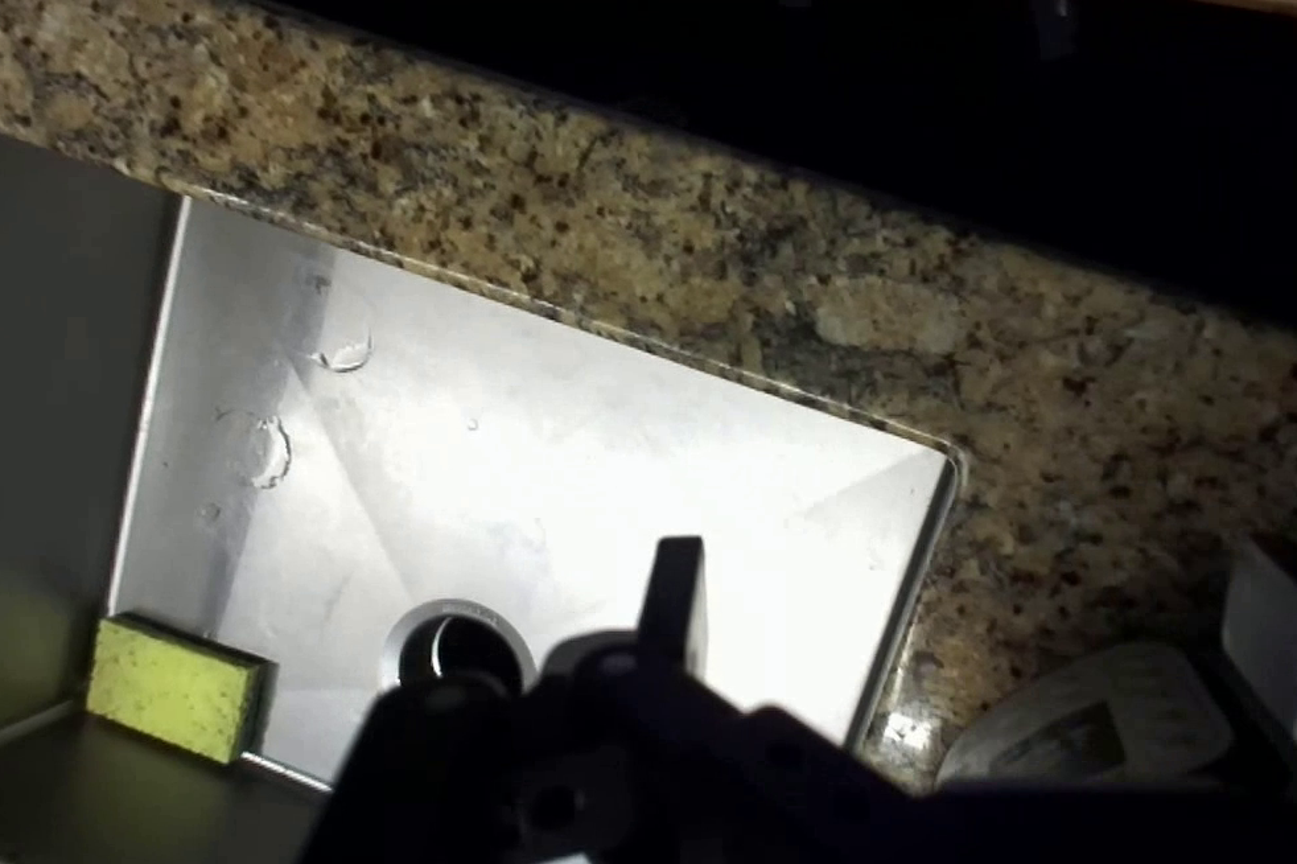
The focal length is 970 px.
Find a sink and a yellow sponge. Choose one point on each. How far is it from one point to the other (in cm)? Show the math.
Sink: pixel (600, 422), depth ≈ 60.7 cm
Yellow sponge: pixel (177, 688), depth ≈ 67.2 cm
Difference in the image plane ≈ 35.5 cm
Depth difference = 67.2 - 60.7 = 6.5 cm
Distance = √(difference in the image plane² + depth difference²) = √(35.5² + 6.5²) = 36.1 cm
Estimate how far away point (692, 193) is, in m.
0.417
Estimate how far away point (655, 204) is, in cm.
42.0
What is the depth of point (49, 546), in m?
0.623
